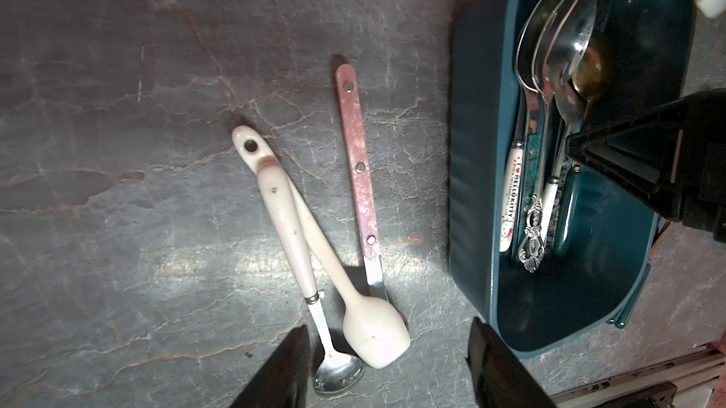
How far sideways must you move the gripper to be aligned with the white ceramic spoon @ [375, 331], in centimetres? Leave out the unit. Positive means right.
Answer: -1.0
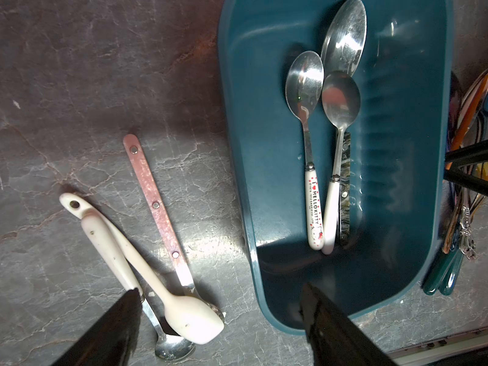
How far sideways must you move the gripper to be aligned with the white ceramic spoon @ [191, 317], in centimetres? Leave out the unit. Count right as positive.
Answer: -2.8
